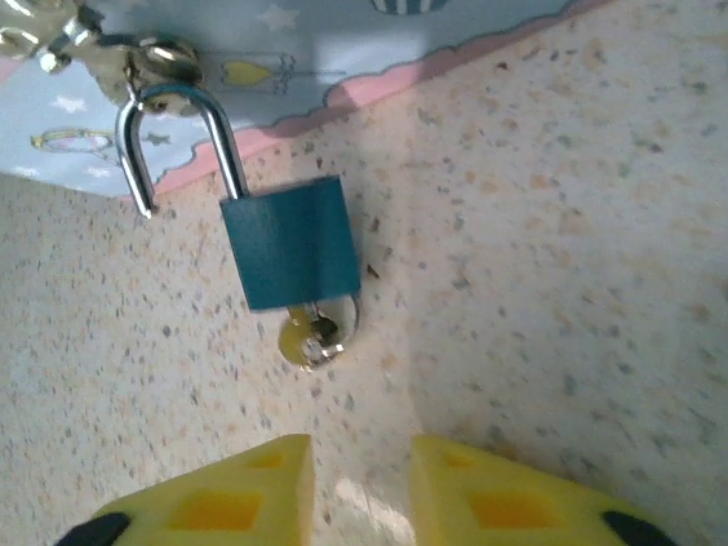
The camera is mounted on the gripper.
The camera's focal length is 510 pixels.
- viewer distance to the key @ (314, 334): 11.0 cm
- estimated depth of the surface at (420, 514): 8.3 cm
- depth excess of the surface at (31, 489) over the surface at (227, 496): 12.6 cm
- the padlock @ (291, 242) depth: 9.7 cm
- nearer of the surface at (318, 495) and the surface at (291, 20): The surface at (291, 20)
